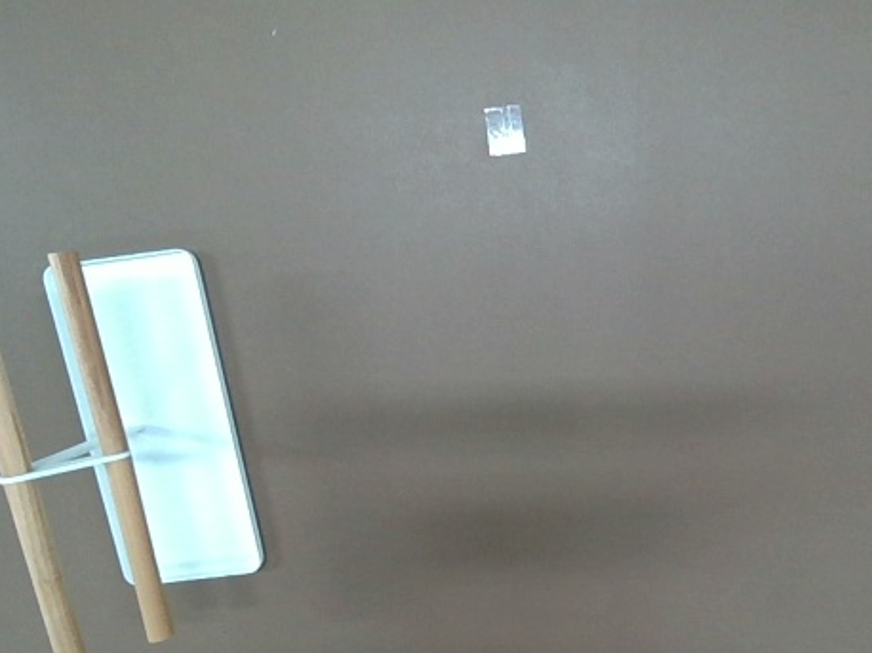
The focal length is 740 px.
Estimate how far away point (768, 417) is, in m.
0.532
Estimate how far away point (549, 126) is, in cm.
48.8
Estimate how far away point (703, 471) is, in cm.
54.1
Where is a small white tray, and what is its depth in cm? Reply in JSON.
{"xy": [147, 296], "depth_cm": 51.0}
